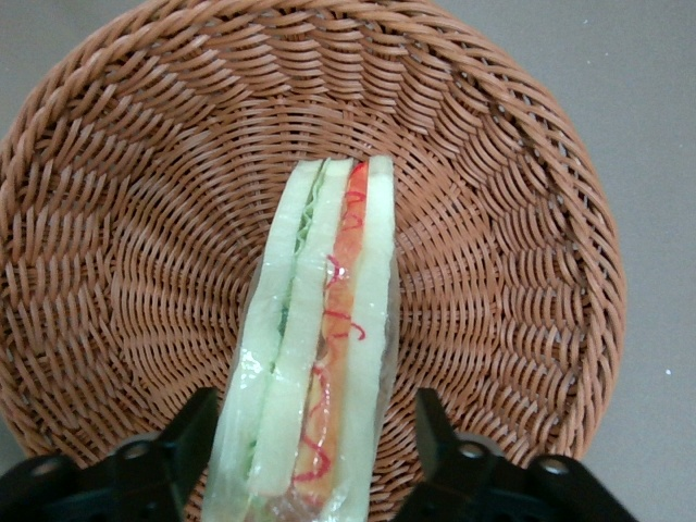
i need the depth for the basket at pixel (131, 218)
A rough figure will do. Approx. 9 inches.
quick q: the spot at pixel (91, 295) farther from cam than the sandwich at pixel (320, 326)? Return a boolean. True
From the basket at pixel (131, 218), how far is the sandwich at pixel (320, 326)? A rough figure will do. Approx. 6 inches.
